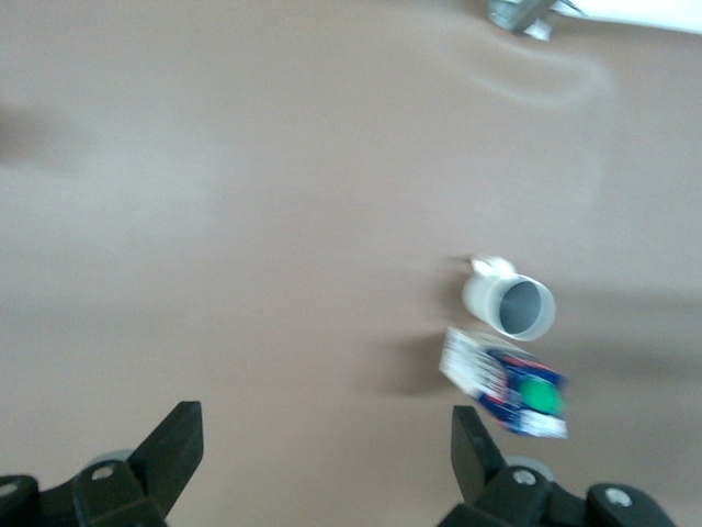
Question: Could you work out how far sideways the hand has to go to line up with the green cap? Tell me briefly.
Answer: My estimate is 21.0 centimeters right.

Question: What's the camera's distance to the green cap? Tell me briefly.
Answer: 45.7 centimeters or so.

